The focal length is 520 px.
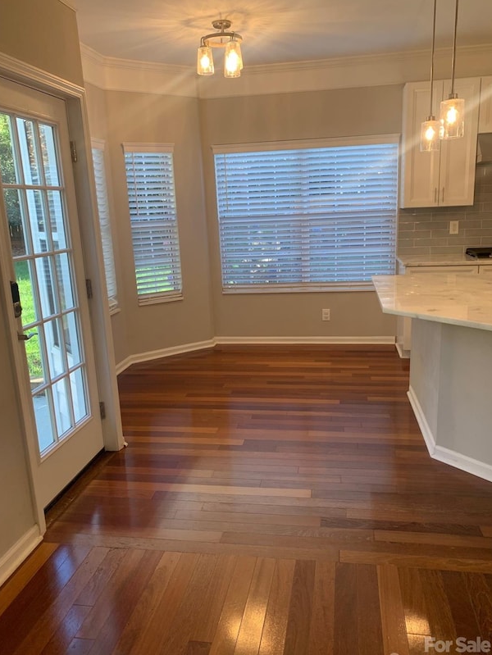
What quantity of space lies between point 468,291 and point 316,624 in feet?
6.52

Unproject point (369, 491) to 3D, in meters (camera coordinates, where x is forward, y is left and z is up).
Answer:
(2.63, -0.63, -0.84)

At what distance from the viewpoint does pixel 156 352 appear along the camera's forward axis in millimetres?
5291

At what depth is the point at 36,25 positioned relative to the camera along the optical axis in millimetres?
2403

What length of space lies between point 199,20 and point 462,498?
356 cm

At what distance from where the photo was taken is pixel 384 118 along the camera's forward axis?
4.89 meters

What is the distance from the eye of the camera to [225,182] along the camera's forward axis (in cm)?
533

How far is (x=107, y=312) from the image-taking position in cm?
304

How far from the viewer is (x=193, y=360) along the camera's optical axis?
5.16 m

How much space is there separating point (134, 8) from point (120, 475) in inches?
119

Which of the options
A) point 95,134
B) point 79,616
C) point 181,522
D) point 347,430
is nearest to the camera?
point 79,616

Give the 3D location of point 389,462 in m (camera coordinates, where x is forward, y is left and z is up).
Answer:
(2.92, -0.81, -0.77)

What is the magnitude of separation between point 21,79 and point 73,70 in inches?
19.7

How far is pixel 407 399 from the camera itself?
3.86m

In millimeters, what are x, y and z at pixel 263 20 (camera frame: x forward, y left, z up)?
(3739, -126, 2203)

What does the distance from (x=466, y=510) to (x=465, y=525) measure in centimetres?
13

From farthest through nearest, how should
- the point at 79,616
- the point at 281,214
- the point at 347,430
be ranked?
the point at 281,214, the point at 347,430, the point at 79,616

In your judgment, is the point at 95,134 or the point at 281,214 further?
the point at 281,214

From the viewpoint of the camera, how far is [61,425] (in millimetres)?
2702

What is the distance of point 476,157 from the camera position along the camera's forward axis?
4.60 metres

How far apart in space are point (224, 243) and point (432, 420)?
124 inches

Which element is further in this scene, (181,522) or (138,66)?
(138,66)

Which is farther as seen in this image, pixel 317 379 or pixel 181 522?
pixel 317 379
